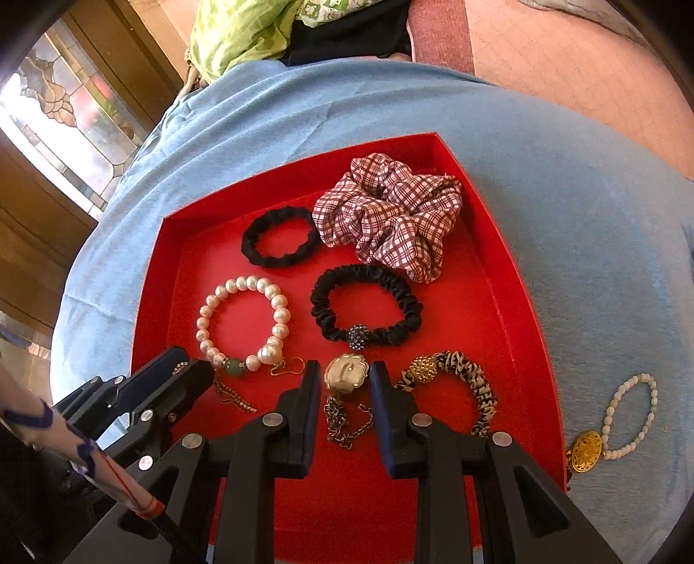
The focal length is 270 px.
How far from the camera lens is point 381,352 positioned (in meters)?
0.139

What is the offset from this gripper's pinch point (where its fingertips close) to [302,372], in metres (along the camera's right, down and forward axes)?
(-0.023, 0.004, 0.015)

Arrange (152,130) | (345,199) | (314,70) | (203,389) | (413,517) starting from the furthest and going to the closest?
(152,130) > (314,70) > (345,199) > (203,389) > (413,517)

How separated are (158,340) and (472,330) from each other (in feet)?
0.699

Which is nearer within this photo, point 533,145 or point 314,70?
point 533,145

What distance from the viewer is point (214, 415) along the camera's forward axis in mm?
145

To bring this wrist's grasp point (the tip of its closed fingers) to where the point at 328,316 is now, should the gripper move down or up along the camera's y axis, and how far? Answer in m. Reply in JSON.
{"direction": "up", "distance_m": 0.027}

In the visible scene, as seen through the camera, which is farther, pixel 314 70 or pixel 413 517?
pixel 314 70

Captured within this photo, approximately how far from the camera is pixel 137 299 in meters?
0.210

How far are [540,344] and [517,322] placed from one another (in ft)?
0.071

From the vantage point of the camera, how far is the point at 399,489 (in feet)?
0.352

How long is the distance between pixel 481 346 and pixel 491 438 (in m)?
0.069

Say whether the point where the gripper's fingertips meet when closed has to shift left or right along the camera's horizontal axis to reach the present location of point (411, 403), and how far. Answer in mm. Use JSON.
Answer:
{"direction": "right", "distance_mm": 24}

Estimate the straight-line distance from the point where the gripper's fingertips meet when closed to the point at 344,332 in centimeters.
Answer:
2.2

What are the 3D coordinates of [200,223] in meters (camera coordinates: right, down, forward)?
(-0.125, -0.067, 0.205)

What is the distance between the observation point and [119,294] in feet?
0.730

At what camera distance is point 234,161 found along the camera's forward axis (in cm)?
25.4

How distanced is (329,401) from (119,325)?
0.236 meters

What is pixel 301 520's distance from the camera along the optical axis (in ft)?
0.358

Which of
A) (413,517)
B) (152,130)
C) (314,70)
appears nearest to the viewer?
(413,517)

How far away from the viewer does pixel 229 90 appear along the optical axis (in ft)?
1.142

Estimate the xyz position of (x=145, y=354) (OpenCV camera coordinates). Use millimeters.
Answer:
(-140, 40, 150)

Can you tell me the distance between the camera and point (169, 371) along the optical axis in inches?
5.24

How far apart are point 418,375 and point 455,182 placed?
0.114 meters

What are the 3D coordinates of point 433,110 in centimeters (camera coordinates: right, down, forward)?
(10.0, -20.6, 22.5)

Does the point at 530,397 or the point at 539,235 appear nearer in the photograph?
the point at 530,397

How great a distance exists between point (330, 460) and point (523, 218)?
19.8cm
